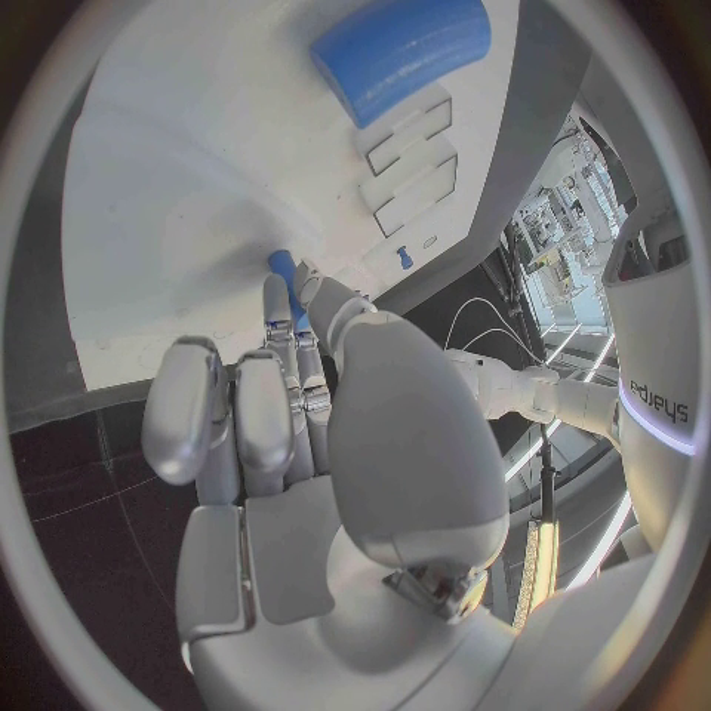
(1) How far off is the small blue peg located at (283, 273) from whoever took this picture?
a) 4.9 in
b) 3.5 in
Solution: a
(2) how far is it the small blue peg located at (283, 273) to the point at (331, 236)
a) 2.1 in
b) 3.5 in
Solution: a
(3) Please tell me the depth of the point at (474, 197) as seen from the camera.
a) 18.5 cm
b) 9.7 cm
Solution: a
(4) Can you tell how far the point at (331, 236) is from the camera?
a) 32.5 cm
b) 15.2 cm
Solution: b
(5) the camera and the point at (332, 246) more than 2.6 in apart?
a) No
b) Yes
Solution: b
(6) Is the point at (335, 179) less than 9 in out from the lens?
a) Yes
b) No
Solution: a
